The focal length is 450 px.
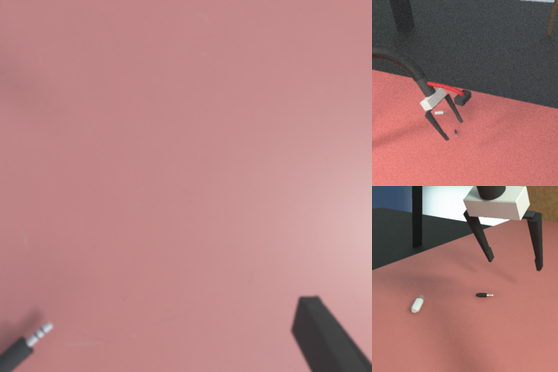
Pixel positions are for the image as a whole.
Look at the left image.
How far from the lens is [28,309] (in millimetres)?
203

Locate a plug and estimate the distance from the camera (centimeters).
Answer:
(16, 354), 19.1 centimeters

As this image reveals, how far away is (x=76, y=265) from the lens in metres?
0.210

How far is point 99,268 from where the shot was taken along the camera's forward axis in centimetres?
21.3

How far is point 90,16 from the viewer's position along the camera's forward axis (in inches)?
8.71

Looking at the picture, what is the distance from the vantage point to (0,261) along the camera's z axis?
0.201m

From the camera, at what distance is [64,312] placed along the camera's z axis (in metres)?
0.207
